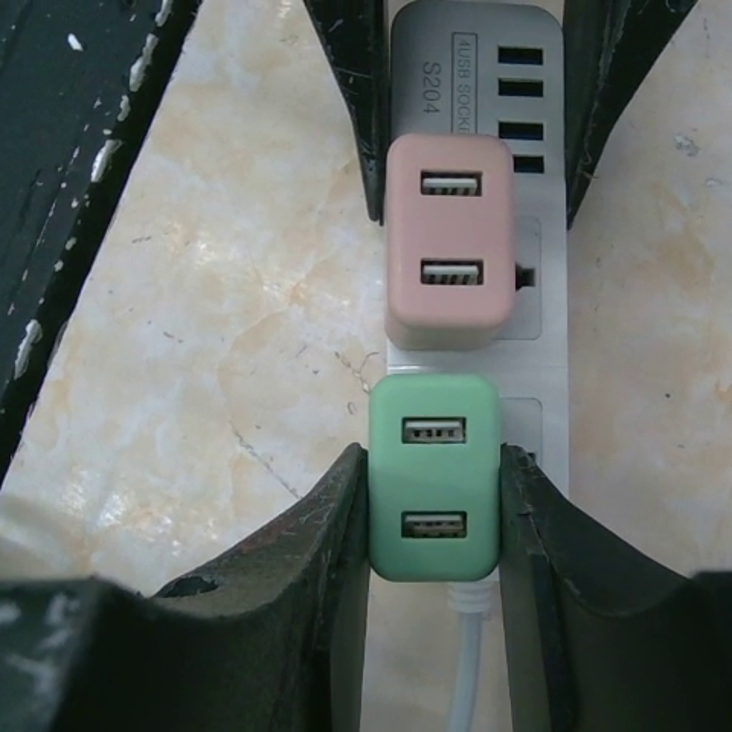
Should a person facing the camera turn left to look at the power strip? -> Yes
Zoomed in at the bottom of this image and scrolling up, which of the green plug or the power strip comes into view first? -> The green plug
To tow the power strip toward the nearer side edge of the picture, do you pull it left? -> No
